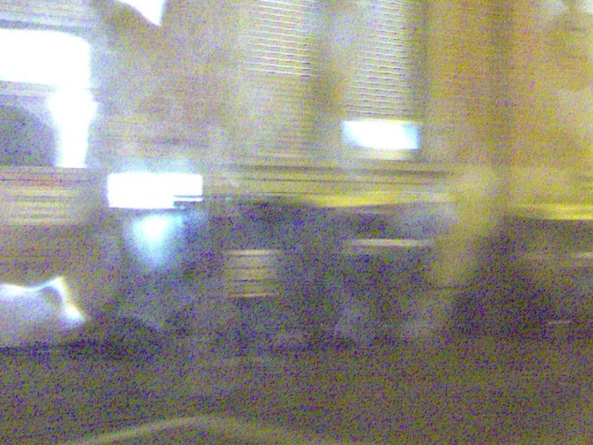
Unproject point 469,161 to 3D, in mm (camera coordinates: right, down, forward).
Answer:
(1864, -632, 8347)

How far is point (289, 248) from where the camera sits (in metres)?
6.88

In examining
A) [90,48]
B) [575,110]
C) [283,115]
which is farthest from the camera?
[575,110]

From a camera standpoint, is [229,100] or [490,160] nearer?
[229,100]

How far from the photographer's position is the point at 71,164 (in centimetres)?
747

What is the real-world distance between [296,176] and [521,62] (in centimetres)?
282

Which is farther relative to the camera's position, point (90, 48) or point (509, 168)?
point (509, 168)

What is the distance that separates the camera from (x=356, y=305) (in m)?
7.22

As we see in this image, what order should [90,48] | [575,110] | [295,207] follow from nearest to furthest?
[295,207] → [90,48] → [575,110]

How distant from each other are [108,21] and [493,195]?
414cm

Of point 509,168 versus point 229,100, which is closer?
point 229,100

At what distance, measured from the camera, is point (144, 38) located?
24.3 ft

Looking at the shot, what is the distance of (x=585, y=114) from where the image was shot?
8.65m

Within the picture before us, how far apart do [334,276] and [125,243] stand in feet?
6.00

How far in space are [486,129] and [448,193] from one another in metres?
0.82

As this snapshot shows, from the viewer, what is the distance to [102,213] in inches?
296

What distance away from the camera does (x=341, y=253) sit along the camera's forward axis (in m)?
7.17

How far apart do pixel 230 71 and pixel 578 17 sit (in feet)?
13.2

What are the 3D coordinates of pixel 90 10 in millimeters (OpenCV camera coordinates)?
(-1749, -1797, 7474)

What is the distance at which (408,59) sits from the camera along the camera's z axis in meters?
8.32

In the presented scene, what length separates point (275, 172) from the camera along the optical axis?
769 cm

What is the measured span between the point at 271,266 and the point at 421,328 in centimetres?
185

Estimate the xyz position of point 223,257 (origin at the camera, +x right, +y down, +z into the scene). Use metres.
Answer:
(-0.55, 0.27, 6.62)
